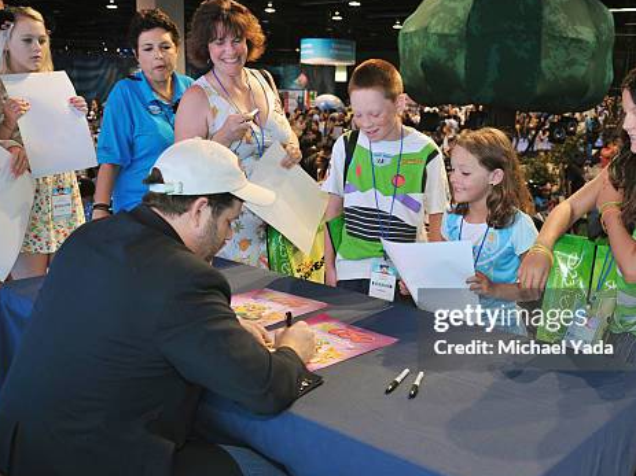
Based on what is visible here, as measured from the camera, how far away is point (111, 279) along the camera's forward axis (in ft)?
4.27

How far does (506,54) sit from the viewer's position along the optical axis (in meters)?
1.09

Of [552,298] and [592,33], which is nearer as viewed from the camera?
[592,33]

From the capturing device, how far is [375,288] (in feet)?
6.92

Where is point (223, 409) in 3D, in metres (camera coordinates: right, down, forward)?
(-0.20, 0.36, 1.49)

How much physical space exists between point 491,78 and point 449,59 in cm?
8

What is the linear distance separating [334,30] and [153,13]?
20.9 m

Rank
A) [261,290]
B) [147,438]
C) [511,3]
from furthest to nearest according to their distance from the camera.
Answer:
[261,290]
[147,438]
[511,3]

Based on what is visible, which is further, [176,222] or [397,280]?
[397,280]

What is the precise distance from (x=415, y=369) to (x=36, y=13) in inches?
81.5

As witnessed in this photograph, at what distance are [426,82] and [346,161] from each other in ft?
3.77

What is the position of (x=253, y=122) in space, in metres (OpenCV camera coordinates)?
(-0.23, -0.41, 2.47)

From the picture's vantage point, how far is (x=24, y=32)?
2676 millimetres

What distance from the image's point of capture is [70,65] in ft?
72.8

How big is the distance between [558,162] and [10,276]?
3514 millimetres

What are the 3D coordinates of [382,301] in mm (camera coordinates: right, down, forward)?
(187, 183, 2022)

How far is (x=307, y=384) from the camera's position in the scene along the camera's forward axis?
1.47m

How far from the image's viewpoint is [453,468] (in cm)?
113

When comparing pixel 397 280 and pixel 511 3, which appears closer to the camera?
pixel 511 3

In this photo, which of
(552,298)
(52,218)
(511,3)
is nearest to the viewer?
(511,3)

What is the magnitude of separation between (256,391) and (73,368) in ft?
1.10

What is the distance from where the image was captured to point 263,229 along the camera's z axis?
2.50 m

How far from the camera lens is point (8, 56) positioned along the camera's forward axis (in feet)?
8.95
